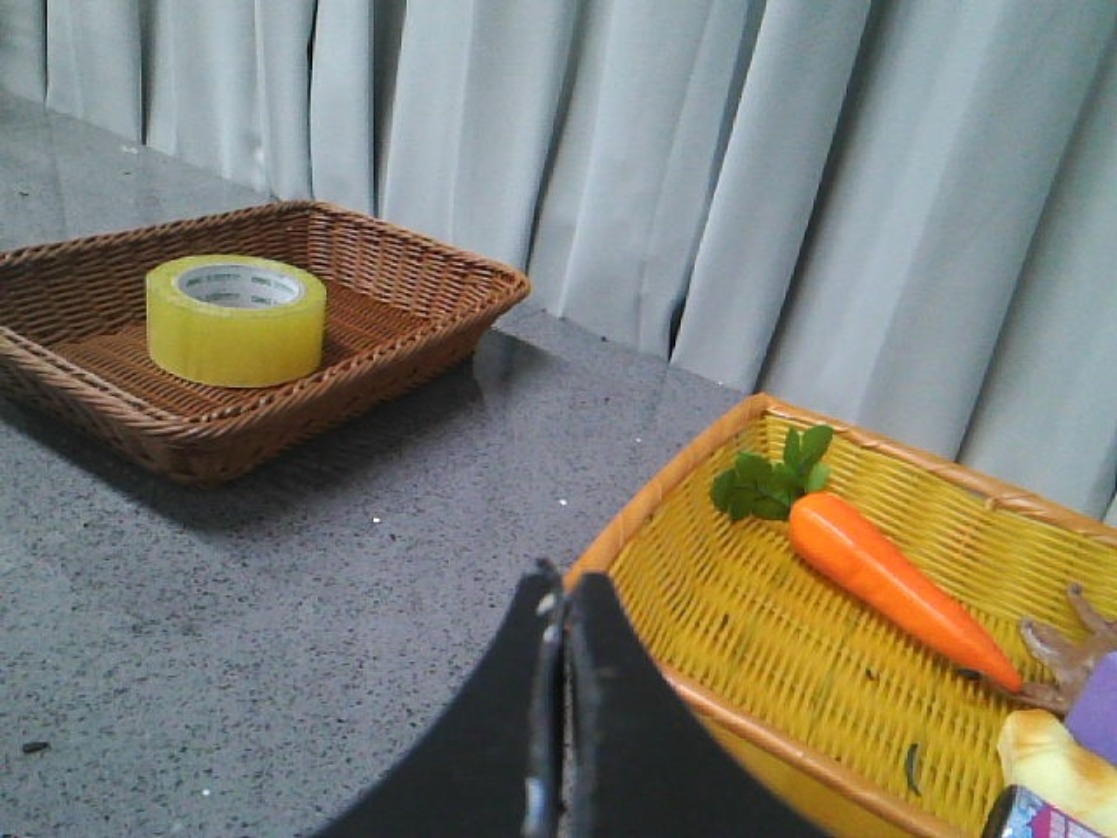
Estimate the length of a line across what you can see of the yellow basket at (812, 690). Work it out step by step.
Real size ≈ 21.1 cm
Edges: (650, 482), (1012, 706)
Size in pixels = √((1012 - 650)² + (706 - 482)²) = 426 px
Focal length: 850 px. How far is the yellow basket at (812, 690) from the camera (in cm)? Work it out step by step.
Depth = focal length · real size / size in pixels = 850 · 21.1 / 426 = 42.1 cm
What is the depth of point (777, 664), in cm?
42.1
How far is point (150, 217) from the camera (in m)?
0.81
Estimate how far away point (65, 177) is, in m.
0.86
